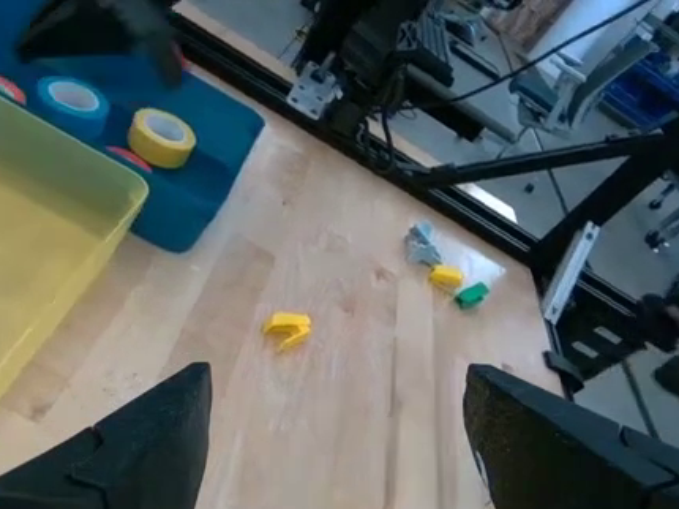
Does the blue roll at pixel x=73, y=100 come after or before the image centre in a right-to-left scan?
after
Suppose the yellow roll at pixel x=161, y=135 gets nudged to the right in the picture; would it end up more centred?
yes
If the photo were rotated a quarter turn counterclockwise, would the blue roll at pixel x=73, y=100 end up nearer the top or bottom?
bottom
